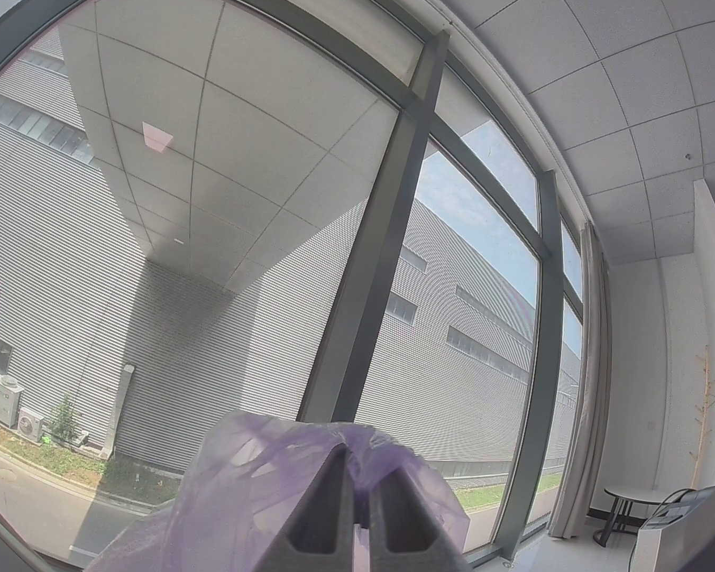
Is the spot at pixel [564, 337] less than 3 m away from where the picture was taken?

Yes

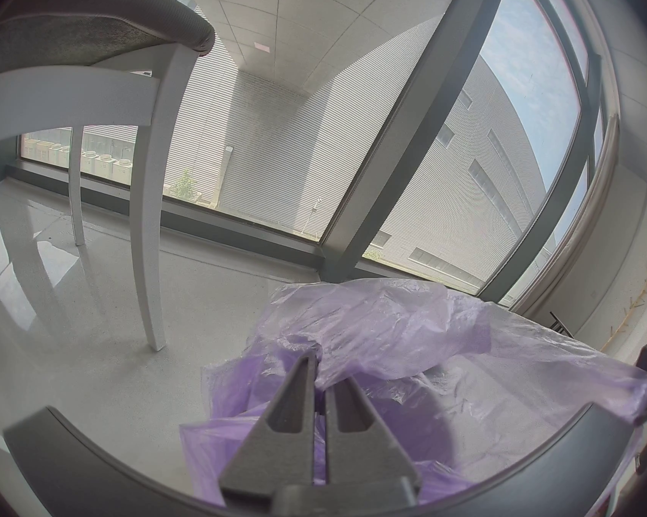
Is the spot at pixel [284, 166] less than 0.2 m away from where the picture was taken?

No

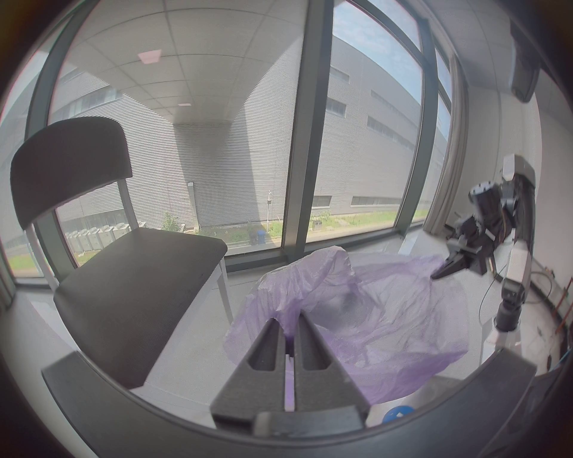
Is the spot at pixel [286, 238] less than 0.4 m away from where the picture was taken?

No

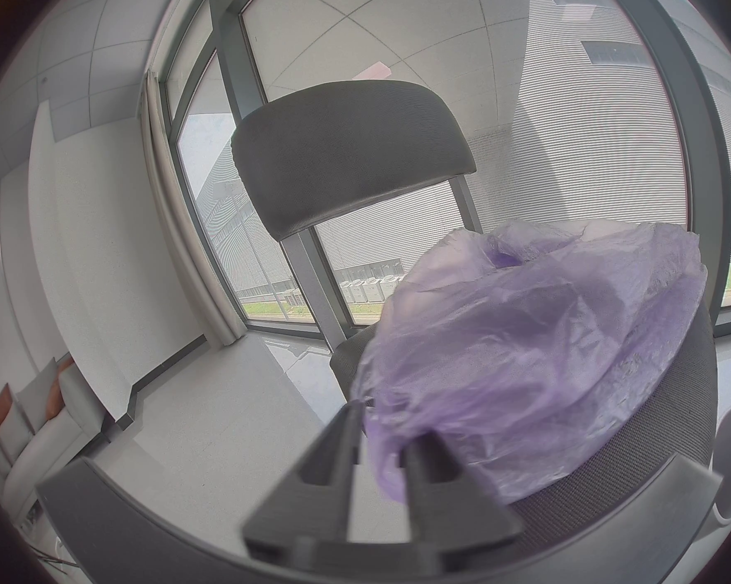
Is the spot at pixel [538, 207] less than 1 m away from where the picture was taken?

Yes

